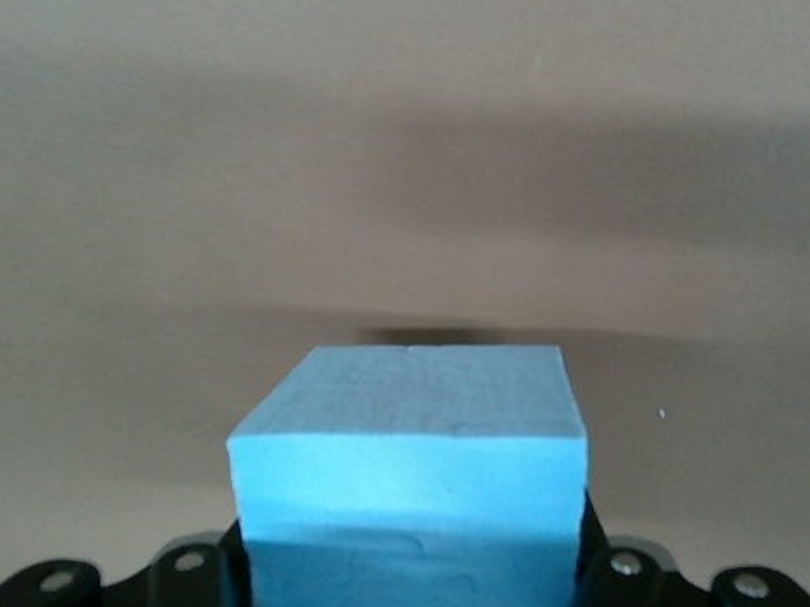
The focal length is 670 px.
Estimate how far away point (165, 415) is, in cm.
20.6
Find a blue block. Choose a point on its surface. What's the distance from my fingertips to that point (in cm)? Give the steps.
Where the fingertips would meet: at (432, 498), depth ~ 16.4 cm
Blue block: at (409, 478), depth ~ 12.5 cm
Ahead = object depth - fingertip depth = 12.5 - 16.4 = -3.9 cm
Right of the fingertips ~ -0.2 cm
Down from the fingertips ~ -1.8 cm
Straight-line distance = sqrt(ahead**2 + right**2 + down**2) = sqrt((-3.9)**2 + (-0.2)**2 + (-1.8)**2) = 4.3 cm
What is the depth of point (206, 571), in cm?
11.1
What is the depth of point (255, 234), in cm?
18.6
